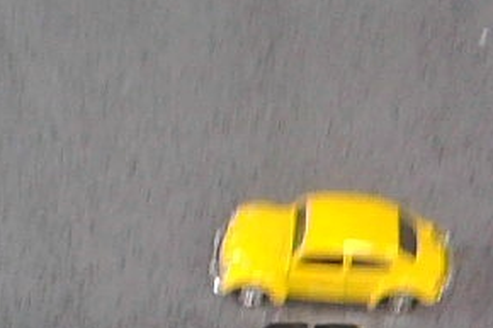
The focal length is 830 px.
the yellow beetle tip-to-tip length = 11.1 cm
the yellow beetle grip opening = 5.2 cm
sensor-to-yellow beetle distance = 37.1 cm
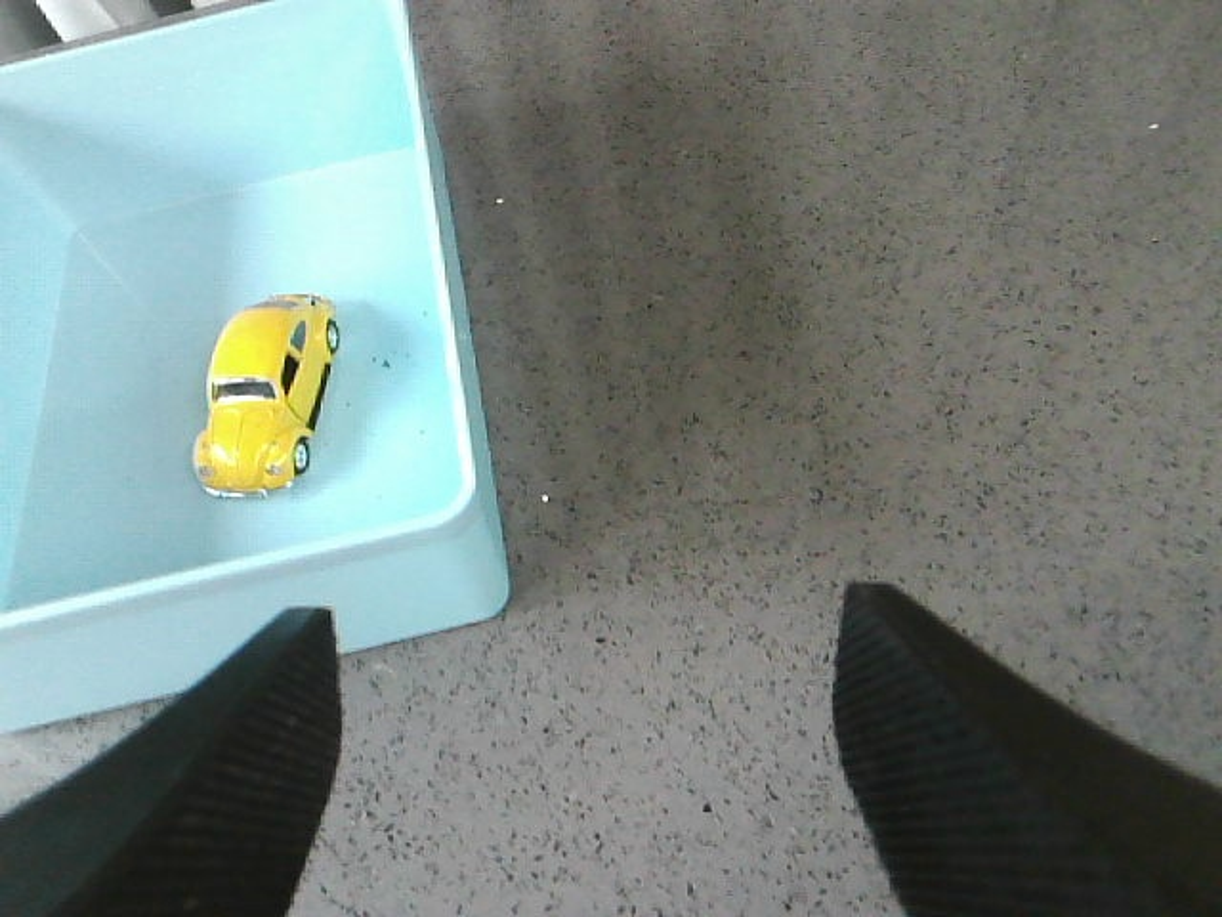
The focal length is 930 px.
sensor-to-yellow beetle distance = 42.2 cm
